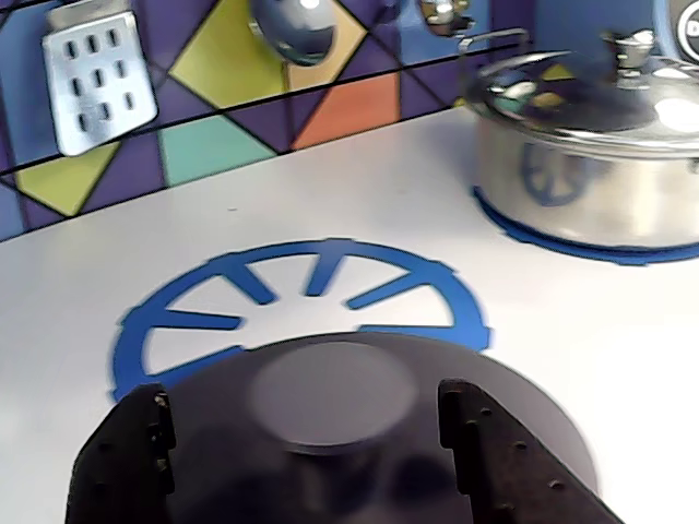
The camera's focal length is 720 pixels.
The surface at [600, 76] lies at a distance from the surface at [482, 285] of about 0.088m.
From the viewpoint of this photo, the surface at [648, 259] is 0.224m away.
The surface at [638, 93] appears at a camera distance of 0.228m.
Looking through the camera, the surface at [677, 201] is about 0.209m away.
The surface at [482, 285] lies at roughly 0.215m from the camera.
